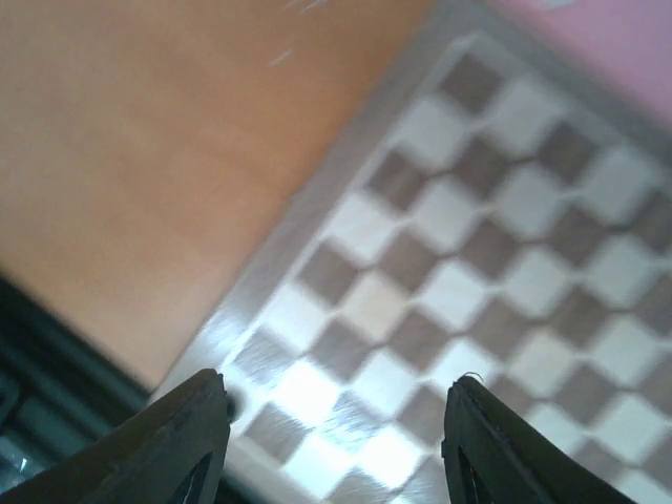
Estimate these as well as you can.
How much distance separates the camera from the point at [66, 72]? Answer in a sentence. The distance between the camera and the point at [66, 72] comes out to 252 mm.
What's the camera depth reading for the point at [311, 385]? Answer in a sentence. In camera coordinates, the point at [311, 385] has a depth of 229 mm.
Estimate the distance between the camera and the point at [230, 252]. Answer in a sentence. The point at [230, 252] appears at a camera distance of 253 mm.
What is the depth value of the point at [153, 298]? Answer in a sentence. The image puts the point at [153, 298] at a depth of 260 mm.
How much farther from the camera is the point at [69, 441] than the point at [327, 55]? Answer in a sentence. The depth of the point at [69, 441] exceeds that of the point at [327, 55] by 37 mm.
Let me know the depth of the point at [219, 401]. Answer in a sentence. The range from the camera to the point at [219, 401] is 88 mm.
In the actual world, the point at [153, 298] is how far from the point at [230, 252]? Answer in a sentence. The vector from the point at [153, 298] to the point at [230, 252] has a length of 59 mm.
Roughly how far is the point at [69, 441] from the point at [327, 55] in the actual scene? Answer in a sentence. The distance separating the point at [69, 441] and the point at [327, 55] is roughly 302 mm.
